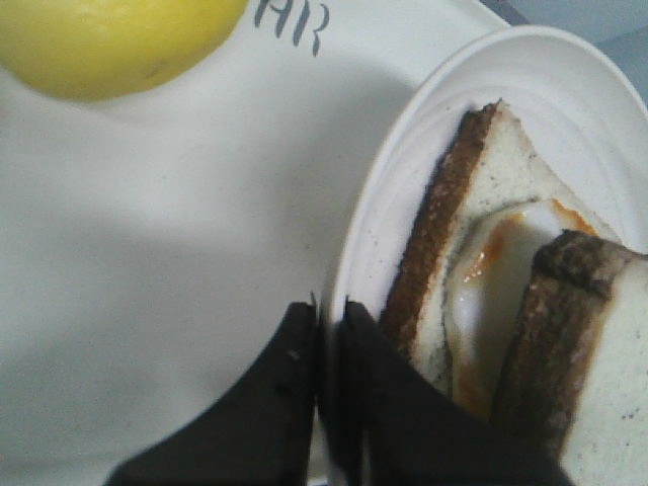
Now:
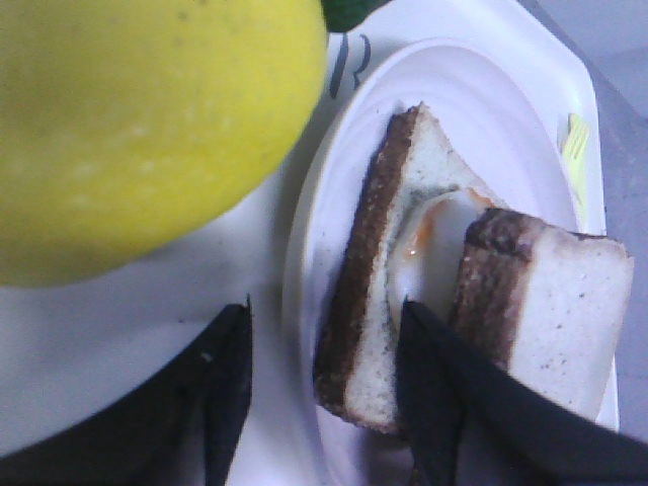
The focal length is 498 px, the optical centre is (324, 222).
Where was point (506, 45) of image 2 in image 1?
[461, 26]
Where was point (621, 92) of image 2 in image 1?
hidden
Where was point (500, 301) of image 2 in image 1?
moved
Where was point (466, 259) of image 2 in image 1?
moved
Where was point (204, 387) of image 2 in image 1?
on the gripper
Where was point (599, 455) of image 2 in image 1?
on the gripper
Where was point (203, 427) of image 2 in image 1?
on the gripper
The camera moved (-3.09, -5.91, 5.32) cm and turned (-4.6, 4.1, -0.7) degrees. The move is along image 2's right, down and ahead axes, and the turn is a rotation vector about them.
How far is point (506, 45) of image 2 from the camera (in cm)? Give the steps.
In image 1: (461, 26)
Lens distortion: small
Without the rotation = (461, 26) rotated by (4.6, -4.1, 0.7) degrees = (430, -16)
Disparity in x = 430 − 506 = -76 px
Pixels from centre = 430 − 324 = 106 px
Depth = (focal length × move right − pixels from centre × move ahead) ÷ disparity = (498 × (-3.09) − 106 × 5.32) ÷ (-76) = (-1538.82 − 563.92) ÷ (-76) = -2102.74 ÷ (-76) = 27.7 cm
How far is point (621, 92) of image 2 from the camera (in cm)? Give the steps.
In image 1: hidden, so can't triangulate
Estimated depth ≈ 41.0 cm
